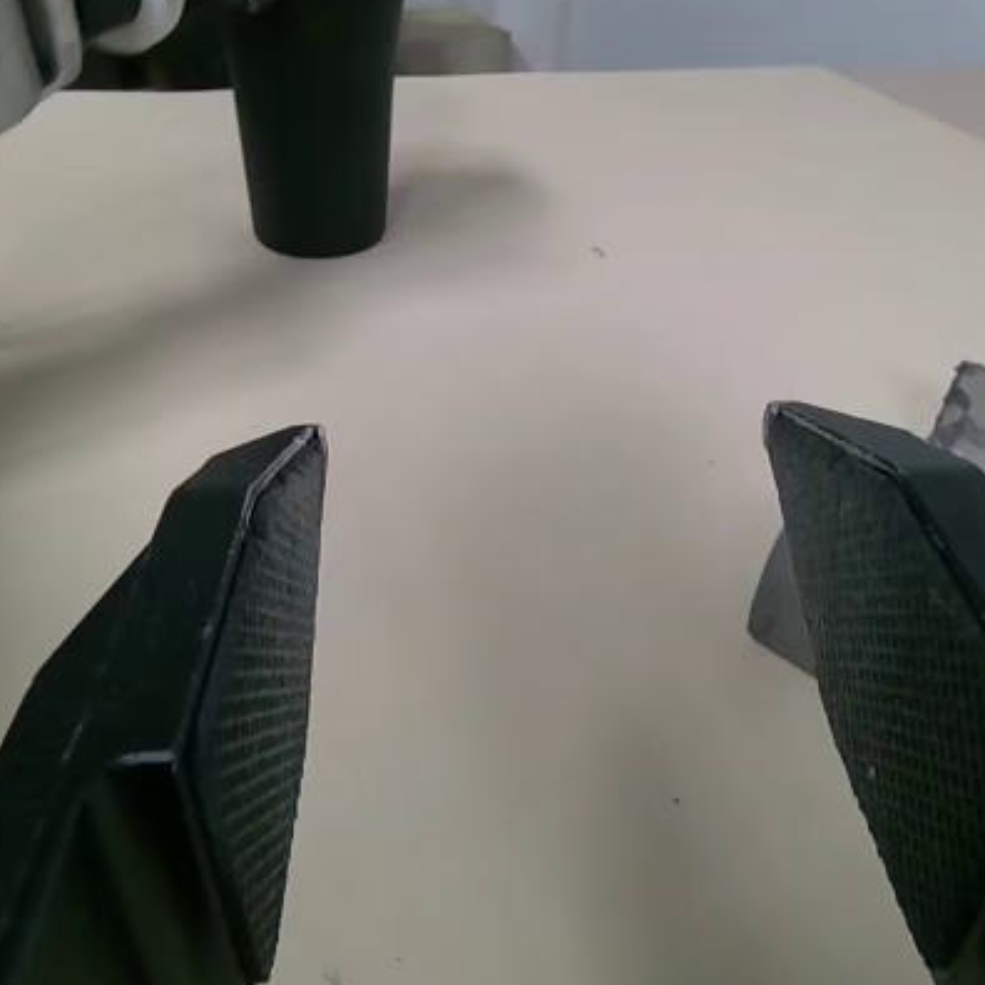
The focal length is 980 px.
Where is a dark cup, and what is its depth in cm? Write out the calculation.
Pixel: (314, 215)
Opposite edges: (234, 95), (391, 110)
Apparent size = sqrt((391 - 234)**2 + (110 - 95)**2) = 158 px
Actual size ~ 6.3 cm
Depth = focal length * actual size / apparent size = 980 * 6.3 / 158 = 39.1 cm
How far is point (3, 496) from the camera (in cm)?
28.2
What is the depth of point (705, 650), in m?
0.237
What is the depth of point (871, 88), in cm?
70.1
